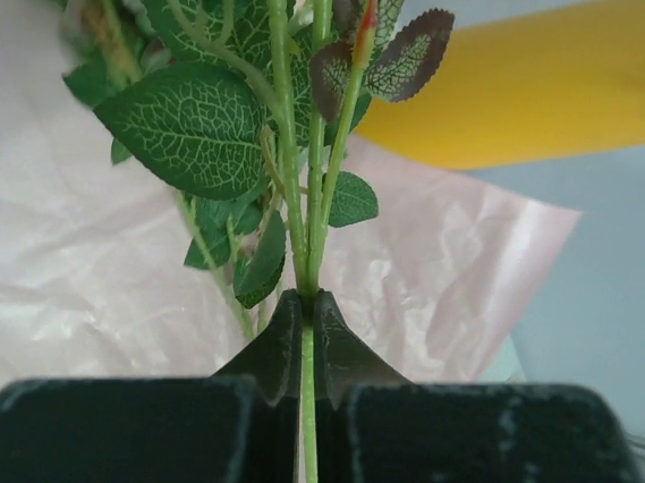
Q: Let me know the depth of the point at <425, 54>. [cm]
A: 11.3 centimeters
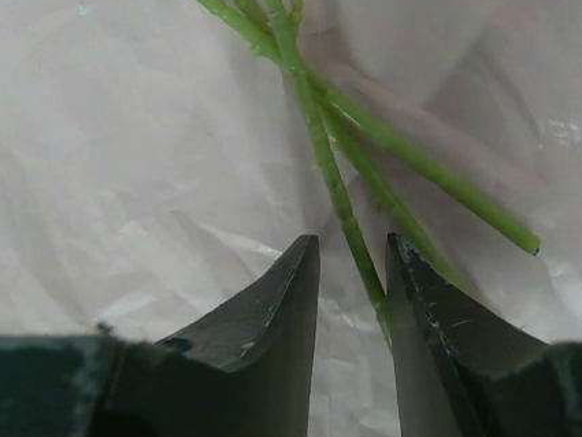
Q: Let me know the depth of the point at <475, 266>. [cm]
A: 14.4 centimeters
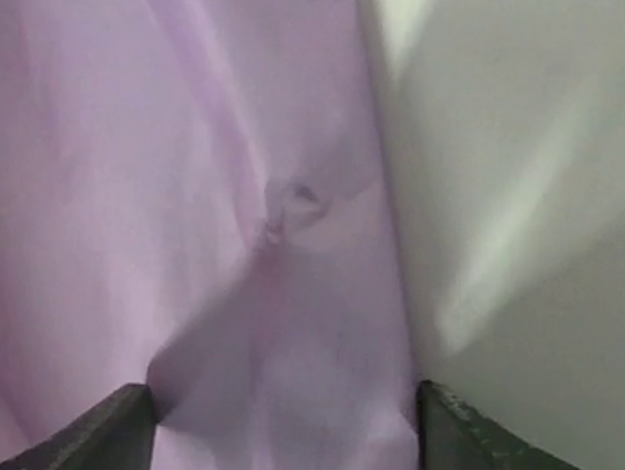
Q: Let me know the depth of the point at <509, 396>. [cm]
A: 13.3 centimeters
